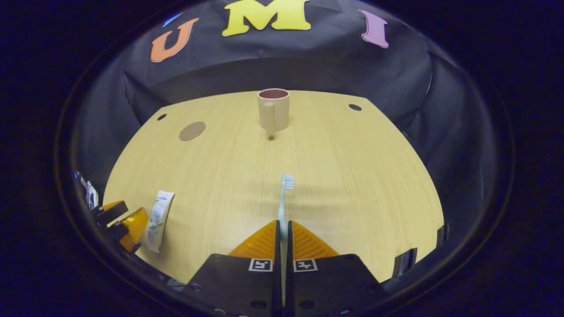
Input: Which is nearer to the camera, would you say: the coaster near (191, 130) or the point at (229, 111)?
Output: coaster near (191, 130)
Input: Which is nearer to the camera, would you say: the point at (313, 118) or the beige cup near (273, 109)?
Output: beige cup near (273, 109)
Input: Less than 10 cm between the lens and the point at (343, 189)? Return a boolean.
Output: false
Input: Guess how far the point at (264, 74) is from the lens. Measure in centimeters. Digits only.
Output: 47
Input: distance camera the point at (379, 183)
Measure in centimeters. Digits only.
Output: 24
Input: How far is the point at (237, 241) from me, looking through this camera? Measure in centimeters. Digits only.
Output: 18
